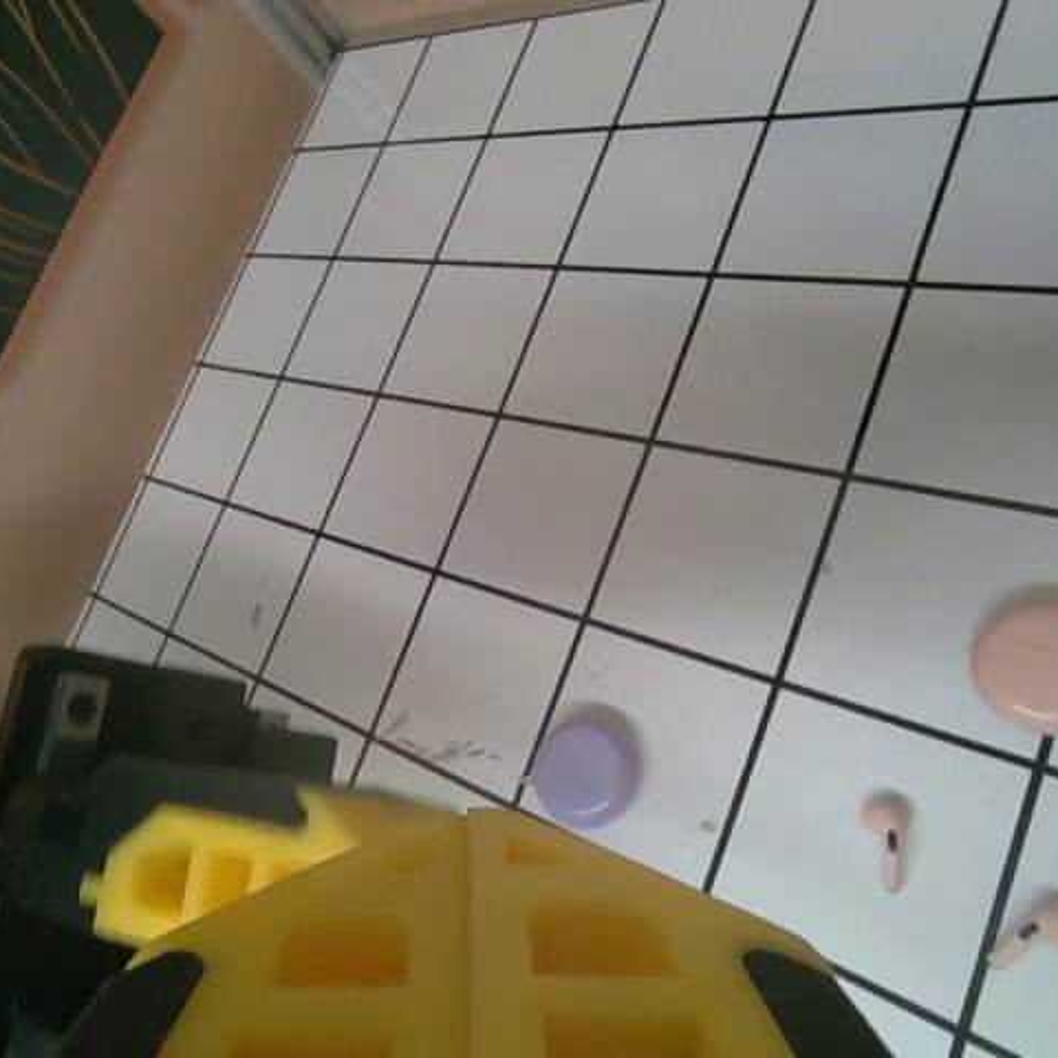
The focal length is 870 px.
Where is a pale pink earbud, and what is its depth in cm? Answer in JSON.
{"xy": [887, 810], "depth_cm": 34.3}
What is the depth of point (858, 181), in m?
0.442
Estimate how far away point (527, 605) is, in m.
0.465
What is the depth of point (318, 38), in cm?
77.0
